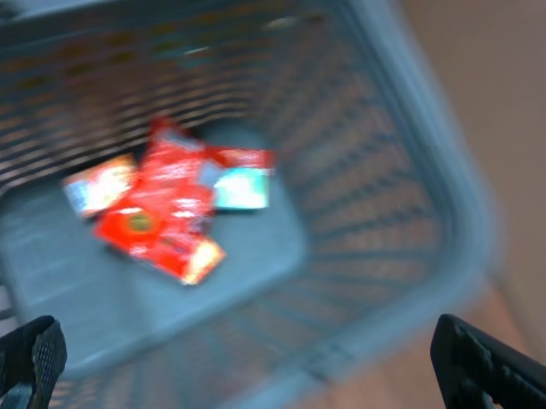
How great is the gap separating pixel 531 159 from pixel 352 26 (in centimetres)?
35.2

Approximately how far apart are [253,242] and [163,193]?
0.447ft

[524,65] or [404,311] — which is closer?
[404,311]

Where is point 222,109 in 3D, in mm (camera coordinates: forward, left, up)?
(454, 63, 117)

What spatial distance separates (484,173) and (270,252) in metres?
0.35

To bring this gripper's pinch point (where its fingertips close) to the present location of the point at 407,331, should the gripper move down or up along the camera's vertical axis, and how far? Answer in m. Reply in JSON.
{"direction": "down", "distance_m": 0.047}

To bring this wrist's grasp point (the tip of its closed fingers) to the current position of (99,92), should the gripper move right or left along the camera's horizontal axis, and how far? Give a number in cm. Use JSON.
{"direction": "left", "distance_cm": 14.6}

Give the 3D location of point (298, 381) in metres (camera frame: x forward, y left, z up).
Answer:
(0.216, -0.015, -0.103)

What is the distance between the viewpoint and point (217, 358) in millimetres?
318

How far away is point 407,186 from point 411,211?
23 millimetres

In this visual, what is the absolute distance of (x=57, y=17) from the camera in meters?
0.23

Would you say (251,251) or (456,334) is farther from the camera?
(251,251)

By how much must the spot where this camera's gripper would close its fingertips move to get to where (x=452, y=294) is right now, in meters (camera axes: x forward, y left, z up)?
(0.161, -0.128, -0.027)

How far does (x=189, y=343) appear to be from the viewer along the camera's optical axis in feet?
1.31

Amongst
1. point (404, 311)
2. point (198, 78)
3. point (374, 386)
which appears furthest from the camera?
point (374, 386)

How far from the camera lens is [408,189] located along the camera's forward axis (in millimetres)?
320

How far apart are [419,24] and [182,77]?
412mm

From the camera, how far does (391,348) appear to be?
0.772ft

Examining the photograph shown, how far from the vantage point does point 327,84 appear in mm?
359

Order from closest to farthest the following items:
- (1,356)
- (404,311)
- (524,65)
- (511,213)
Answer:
(1,356) → (404,311) → (524,65) → (511,213)

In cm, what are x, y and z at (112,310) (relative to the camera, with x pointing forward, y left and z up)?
(41.7, 18.8, -12.4)

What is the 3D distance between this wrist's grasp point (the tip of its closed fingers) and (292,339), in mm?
196

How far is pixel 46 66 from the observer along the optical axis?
0.26 meters

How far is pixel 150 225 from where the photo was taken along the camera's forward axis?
0.40 meters

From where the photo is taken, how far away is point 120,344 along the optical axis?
0.41 meters

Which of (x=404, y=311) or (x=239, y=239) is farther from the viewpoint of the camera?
(x=239, y=239)

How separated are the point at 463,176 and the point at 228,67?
0.777ft
